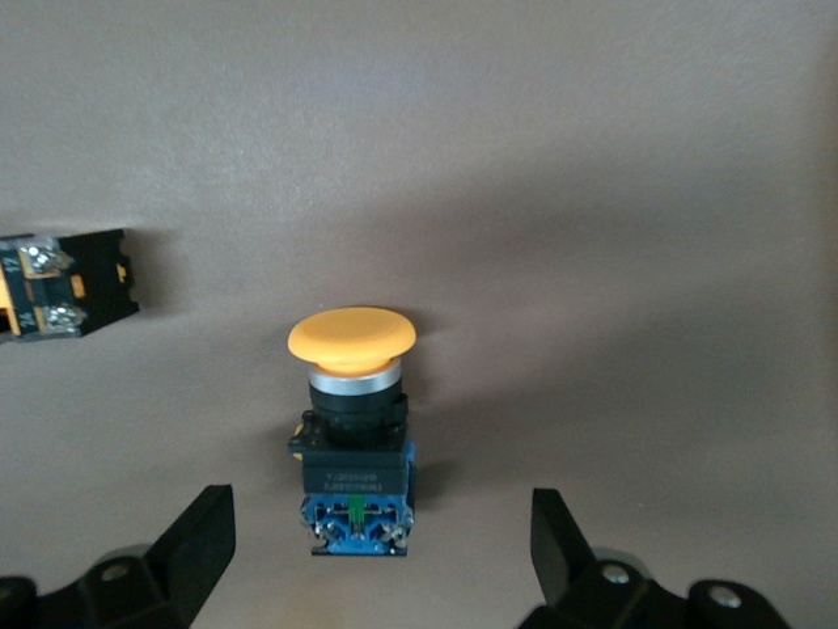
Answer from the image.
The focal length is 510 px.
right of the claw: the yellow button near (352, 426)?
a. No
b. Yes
a
